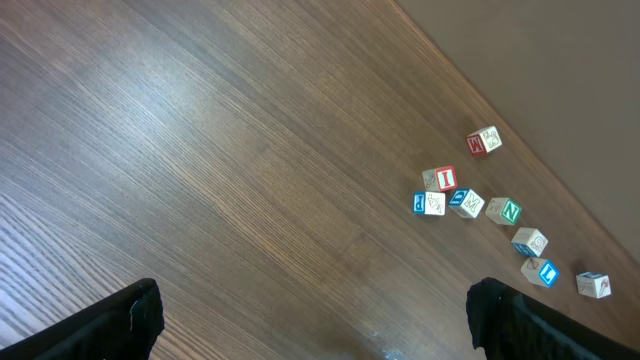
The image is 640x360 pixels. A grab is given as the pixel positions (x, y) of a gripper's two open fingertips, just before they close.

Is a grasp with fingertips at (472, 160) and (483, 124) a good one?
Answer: Yes

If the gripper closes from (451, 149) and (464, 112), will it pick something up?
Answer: No

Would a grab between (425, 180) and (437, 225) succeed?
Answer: No

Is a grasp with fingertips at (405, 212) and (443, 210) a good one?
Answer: Yes

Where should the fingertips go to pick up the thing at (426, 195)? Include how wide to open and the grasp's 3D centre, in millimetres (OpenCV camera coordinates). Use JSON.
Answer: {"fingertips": [[413, 184], [437, 218]], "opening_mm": 60, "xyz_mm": [145, 29, 452]}

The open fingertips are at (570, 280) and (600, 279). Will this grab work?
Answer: Yes

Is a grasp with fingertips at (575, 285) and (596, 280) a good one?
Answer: Yes

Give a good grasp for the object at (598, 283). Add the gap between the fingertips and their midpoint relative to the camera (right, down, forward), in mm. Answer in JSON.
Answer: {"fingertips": [[584, 299], [585, 266]], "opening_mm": 51, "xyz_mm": [426, 165, 519]}

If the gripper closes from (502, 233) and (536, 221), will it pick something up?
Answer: No

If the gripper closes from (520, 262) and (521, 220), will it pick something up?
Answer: Yes

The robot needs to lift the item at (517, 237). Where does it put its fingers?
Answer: [[509, 257], [537, 225]]

